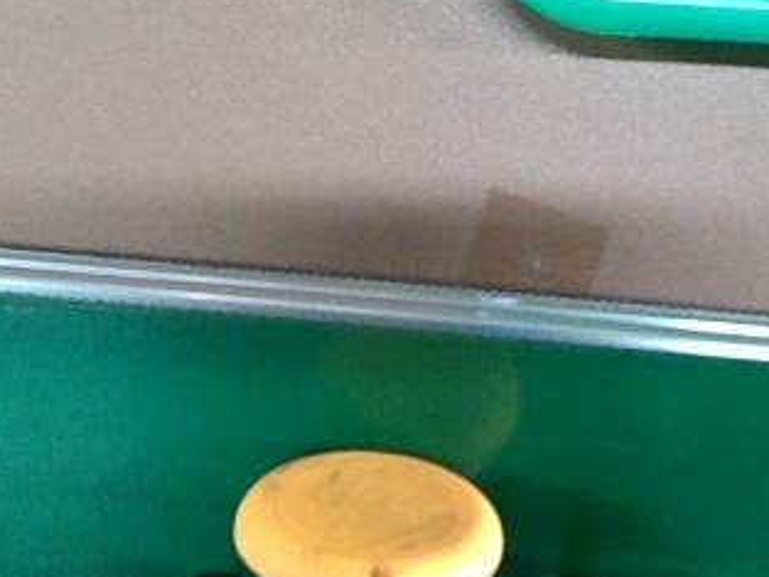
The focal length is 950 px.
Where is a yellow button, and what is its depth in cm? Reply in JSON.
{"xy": [372, 538], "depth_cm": 13.2}
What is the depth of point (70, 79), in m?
0.222
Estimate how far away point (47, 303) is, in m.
0.158
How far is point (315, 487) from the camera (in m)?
0.145
